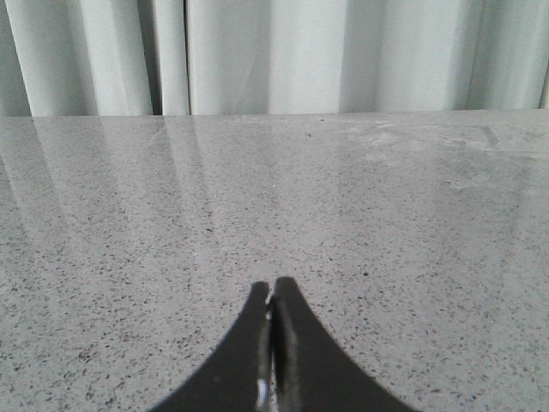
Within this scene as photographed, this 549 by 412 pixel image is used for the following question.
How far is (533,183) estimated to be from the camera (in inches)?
15.43

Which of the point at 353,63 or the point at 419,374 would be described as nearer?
the point at 419,374

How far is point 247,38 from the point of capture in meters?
0.617

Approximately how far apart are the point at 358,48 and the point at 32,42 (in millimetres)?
480

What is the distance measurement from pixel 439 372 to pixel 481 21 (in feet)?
1.892

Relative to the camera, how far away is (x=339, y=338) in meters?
0.223

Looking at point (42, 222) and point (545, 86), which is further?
point (545, 86)

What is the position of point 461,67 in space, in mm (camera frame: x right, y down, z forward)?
(279, -189, 627)

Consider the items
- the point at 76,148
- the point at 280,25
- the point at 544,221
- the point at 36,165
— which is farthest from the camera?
the point at 280,25

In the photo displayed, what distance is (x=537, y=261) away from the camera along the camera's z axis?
280mm

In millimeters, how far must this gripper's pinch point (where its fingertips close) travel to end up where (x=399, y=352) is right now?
123

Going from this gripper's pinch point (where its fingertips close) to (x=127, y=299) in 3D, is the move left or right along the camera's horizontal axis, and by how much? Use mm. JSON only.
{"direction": "left", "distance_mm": 90}

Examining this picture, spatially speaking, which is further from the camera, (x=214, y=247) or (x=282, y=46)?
(x=282, y=46)

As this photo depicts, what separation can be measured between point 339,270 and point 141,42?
1.673ft

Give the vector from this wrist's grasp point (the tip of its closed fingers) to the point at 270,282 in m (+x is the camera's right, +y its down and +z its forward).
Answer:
(-0.004, 0.022, 0.146)

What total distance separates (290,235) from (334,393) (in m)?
0.254

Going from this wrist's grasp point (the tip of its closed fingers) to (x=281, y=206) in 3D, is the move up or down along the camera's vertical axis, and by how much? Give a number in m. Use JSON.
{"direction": "up", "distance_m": 0.023}

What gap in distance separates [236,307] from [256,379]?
0.182 m

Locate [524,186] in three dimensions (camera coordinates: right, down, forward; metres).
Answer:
(0.229, -0.008, 0.387)

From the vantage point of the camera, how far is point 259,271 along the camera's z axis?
278 millimetres

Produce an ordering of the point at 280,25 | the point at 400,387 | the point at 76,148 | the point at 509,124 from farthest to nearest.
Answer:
the point at 280,25 → the point at 509,124 → the point at 76,148 → the point at 400,387

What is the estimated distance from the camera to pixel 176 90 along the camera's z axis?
64.6cm

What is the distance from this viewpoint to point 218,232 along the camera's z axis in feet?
1.075

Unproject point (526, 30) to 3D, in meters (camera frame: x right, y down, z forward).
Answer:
(0.357, -0.232, 0.596)

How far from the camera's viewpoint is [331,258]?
289mm

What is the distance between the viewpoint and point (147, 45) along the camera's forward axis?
2.100 ft

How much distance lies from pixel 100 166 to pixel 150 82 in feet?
0.809
